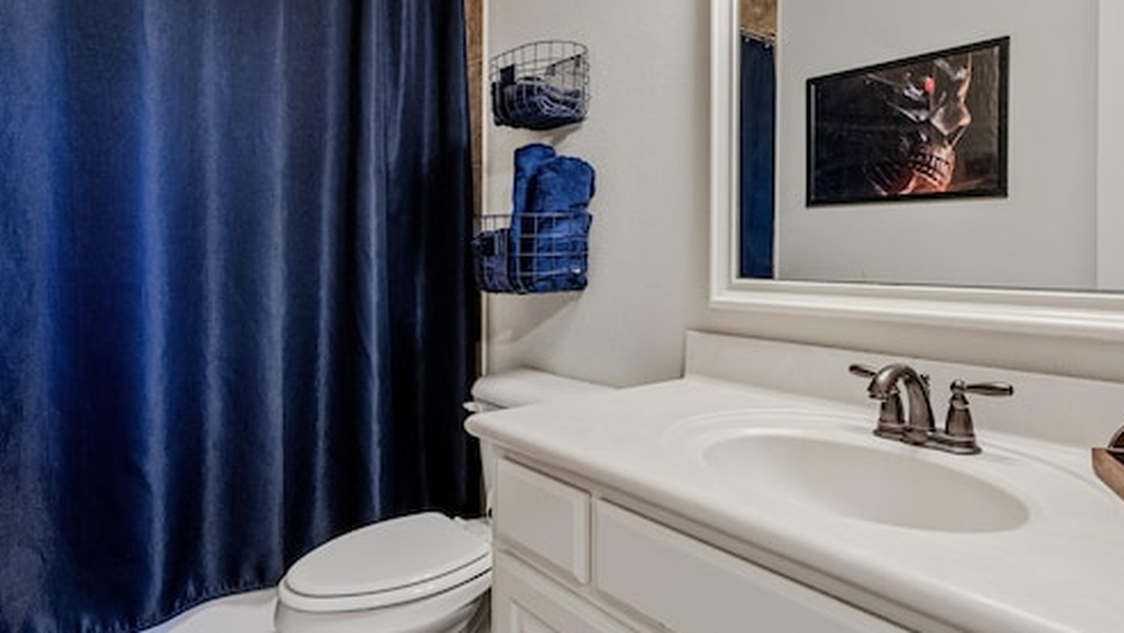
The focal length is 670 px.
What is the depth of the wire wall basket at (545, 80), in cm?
162.8
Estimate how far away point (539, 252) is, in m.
1.556
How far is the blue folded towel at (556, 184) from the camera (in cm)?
156.3
